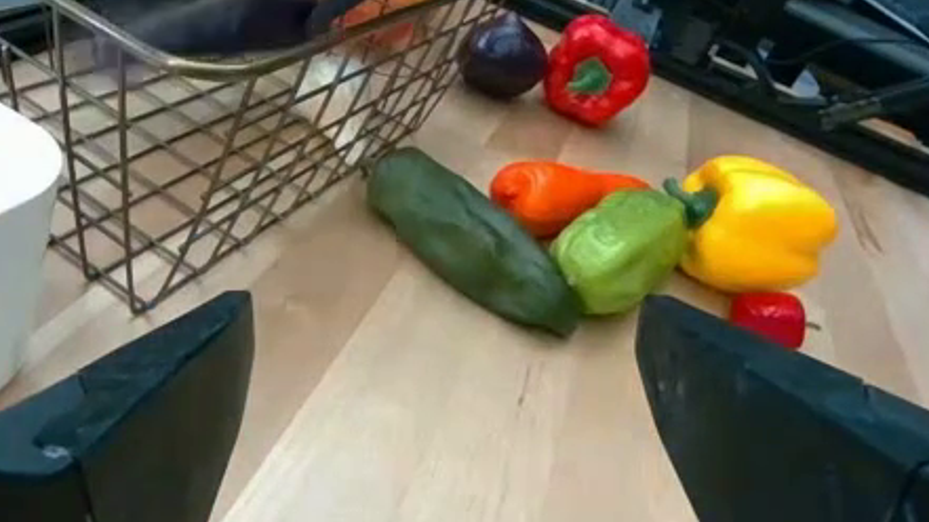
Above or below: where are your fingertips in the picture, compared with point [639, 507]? In the picture, the fingertips are above point [639, 507].
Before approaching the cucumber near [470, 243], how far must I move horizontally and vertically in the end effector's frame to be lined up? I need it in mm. Move 30 millimeters right and 73 millimeters down.
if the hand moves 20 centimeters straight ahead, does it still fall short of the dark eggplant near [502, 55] Yes.
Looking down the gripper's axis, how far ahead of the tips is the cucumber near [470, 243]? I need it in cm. Roughly 20.5 centimeters ahead of the tips.
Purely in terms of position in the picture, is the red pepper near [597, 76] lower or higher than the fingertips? In the picture, the red pepper near [597, 76] appears higher than the fingertips.
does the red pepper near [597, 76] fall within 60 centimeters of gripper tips Yes.
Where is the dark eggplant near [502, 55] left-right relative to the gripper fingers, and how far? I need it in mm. Approximately 74 millimeters right.
